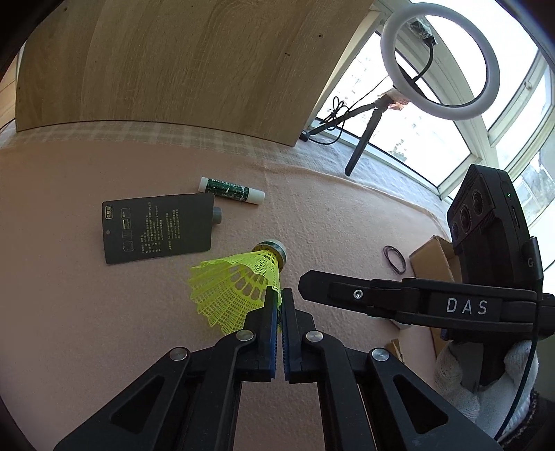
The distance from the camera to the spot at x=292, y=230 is 23.7 centimeters.
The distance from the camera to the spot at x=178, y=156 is 22.7 centimeters.
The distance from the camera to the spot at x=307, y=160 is 36.1 centimeters.
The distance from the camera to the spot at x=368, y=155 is 56.5 centimeters.
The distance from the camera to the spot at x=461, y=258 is 12.7 centimeters.
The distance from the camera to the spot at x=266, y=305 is 10.0 centimeters.
